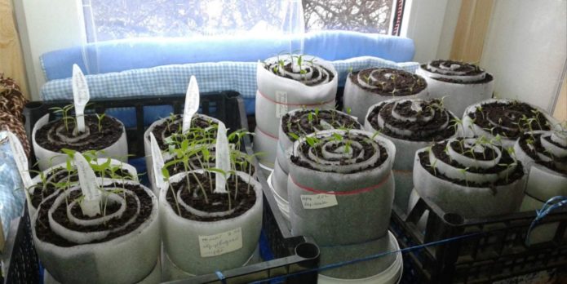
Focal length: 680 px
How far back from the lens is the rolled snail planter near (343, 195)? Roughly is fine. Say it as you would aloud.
Eighty-nine centimetres
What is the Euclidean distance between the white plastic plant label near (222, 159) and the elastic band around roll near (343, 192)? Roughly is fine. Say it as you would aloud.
Sixteen centimetres
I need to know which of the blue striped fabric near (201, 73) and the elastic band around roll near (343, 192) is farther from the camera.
The blue striped fabric
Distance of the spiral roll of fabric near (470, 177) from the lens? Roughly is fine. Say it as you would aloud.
Ninety-three centimetres
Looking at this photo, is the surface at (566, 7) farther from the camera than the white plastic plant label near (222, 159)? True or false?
True
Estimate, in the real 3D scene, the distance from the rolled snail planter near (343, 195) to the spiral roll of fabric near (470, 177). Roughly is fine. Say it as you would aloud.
Eighteen centimetres
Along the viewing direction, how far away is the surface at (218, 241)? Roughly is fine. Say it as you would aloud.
Eighty-four centimetres
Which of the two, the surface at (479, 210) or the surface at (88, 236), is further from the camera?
The surface at (479, 210)
